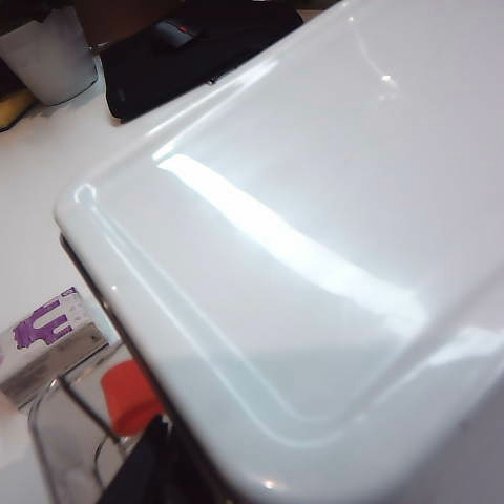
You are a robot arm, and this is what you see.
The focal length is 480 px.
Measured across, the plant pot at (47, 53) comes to 13 centimeters.
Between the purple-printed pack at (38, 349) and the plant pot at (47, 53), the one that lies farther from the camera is the plant pot.
